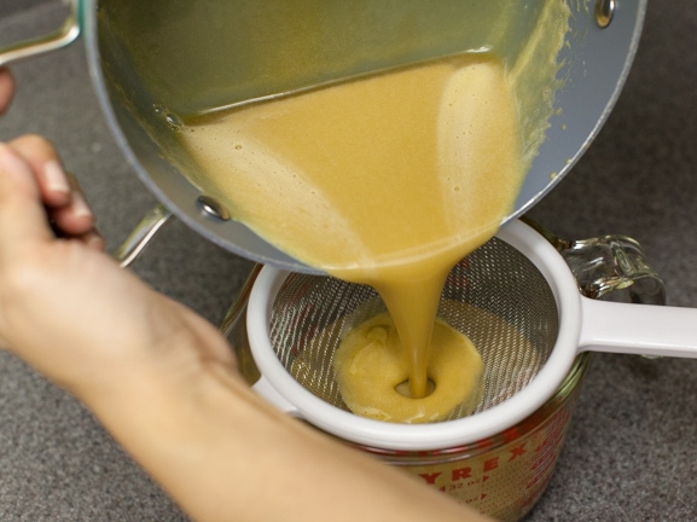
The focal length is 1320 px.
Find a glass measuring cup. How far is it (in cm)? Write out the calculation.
Location: (529, 439)
Edges: (384, 460), (663, 301)
Span in the image = √((663 - 384)² + (460 - 301)²) = 321 px
Actual span ≈ 14.5 cm
Distance from the camera = focal length · actual span / span in the image = 1320 · 14.5 / 321 = 59.6 cm
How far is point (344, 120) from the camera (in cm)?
61.0
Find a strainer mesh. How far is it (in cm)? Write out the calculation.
Location: (465, 306)
Edges: (269, 330), (557, 315)
Span in the image = √((557 - 269)² + (330 - 315)²) = 288 px
Actual span ≈ 14.3 cm
Distance from the camera = focal length · actual span / span in the image = 1320 · 14.3 / 288 = 65.5 cm
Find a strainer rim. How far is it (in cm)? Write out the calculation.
Location: (433, 429)
Edges: (259, 390), (578, 337)
Span in the image = √((578 - 259)² + (390 - 337)²) = 323 px
Actual span ≈ 13.8 cm
Distance from the camera = focal length · actual span / span in the image = 1320 · 13.8 / 323 = 56.4 cm
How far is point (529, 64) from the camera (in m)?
0.608
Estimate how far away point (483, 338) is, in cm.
67.2
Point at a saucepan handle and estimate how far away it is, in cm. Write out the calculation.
Location: (141, 236)
Edges: (118, 262), (166, 208)
Span in the image = √((166 - 118)² + (262 - 208)²) = 72 px
Actual span ≈ 2.9 cm
Distance from the camera = focal length · actual span / span in the image = 1320 · 2.9 / 72 = 53.2 cm
